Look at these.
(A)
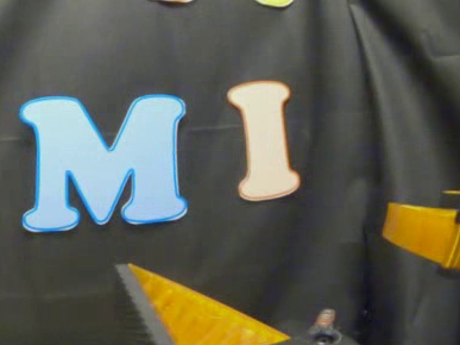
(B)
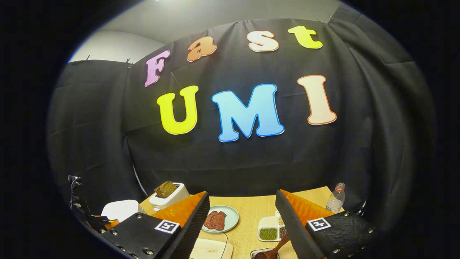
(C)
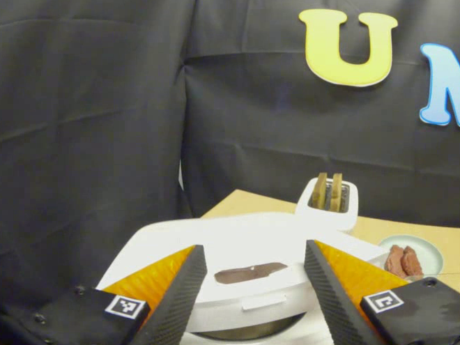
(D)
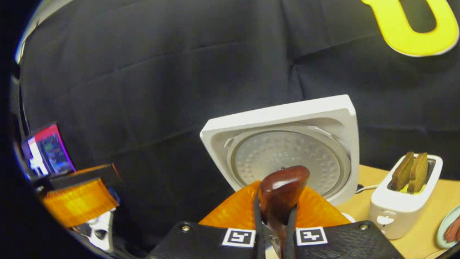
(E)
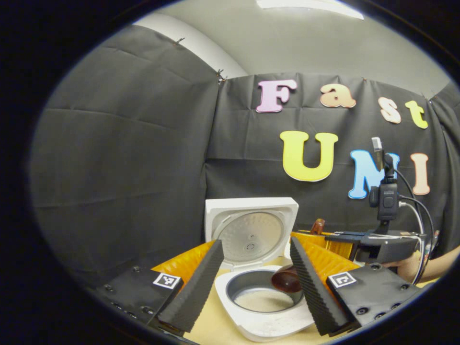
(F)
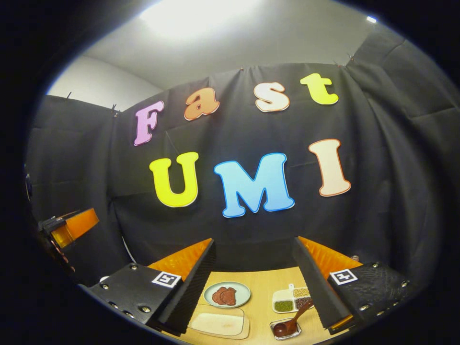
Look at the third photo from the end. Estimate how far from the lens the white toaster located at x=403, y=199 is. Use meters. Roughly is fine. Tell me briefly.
Depth: 0.18 m.

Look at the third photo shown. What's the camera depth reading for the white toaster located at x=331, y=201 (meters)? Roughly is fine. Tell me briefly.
It's about 0.45 m away.

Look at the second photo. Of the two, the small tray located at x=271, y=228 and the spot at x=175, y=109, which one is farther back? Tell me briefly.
The spot at x=175, y=109 lies farther out.

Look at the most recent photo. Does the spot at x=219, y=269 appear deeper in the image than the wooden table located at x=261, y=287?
yes

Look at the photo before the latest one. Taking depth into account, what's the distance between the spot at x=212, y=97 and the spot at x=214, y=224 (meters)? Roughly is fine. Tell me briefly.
Estimated: 1.10 m.

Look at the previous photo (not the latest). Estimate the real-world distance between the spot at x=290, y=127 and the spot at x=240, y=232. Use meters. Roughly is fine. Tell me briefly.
Close to 0.81 m.

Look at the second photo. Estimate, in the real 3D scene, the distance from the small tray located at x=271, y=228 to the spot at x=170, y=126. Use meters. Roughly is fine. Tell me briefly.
~0.83 m

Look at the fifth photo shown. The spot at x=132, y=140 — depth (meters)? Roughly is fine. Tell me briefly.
I'd estimate 0.60 m.

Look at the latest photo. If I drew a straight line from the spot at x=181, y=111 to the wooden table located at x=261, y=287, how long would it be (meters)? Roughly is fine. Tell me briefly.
My estimate is 1.14 m.

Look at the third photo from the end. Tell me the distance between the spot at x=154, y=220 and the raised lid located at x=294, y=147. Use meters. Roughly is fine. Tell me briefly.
Straight line: 1.07 m.

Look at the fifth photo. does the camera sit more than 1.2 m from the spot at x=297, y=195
no

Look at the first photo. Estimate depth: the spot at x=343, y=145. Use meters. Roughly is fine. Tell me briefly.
1.00 m from the camera.

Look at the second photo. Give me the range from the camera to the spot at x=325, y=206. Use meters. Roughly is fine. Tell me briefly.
Around 0.36 m.

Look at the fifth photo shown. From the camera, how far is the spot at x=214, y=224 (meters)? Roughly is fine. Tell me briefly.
Roughly 0.30 m.

